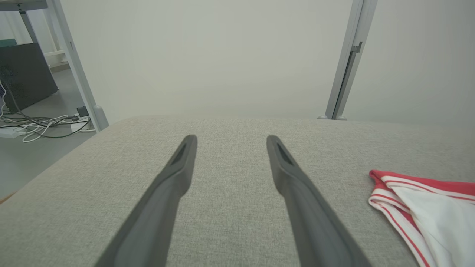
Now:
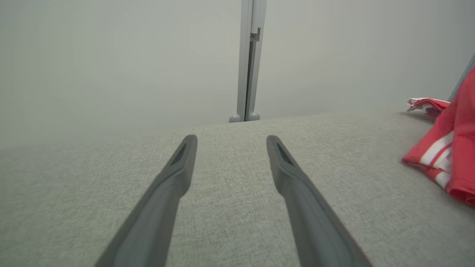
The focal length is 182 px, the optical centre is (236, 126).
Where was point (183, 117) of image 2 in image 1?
[278, 111]
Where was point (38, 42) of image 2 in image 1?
[196, 49]
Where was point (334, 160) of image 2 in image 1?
[420, 153]
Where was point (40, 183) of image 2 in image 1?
[229, 133]
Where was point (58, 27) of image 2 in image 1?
[211, 40]
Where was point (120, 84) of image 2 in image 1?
[240, 82]
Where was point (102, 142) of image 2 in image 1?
[249, 118]
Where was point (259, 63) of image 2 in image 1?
[355, 72]
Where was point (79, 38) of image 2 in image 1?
[222, 48]
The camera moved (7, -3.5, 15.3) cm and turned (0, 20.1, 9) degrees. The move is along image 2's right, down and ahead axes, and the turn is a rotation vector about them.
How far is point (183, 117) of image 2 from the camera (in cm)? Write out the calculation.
Match in image 1: (278, 111)
Lens distortion: small
Corrected for the turn = (278, 111) rotated by (0, -20.1, -9) degrees = (211, 110)
Shift in x = 211 - 183 = 28 px
Pixels from centre = 211 - 236 = -25 px
Depth = (focal length * move right - pixels from centre * move ahead) / shift = (182 * 7 - (-25) * 15.3) / 28 = (1274 - (-382.5)) / 28 = 1656.5 / 28 = 59.2 cm
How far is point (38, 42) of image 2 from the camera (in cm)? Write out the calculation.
Match in image 1: (196, 49)
Lens distortion: too large to triangulate
Estimated depth: about 40.1 cm
